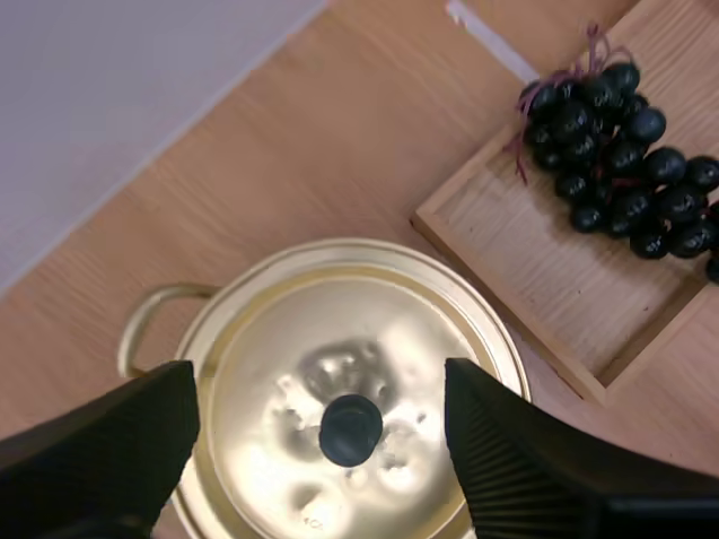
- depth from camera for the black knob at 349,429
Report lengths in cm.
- 17.6 centimeters
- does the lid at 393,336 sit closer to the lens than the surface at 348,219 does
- Yes
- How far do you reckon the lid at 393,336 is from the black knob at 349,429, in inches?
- 2.0 inches
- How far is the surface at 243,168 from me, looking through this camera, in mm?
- 289 millimeters
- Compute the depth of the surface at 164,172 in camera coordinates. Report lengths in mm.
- 289 millimeters
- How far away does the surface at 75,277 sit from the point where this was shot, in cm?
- 28.2 centimeters
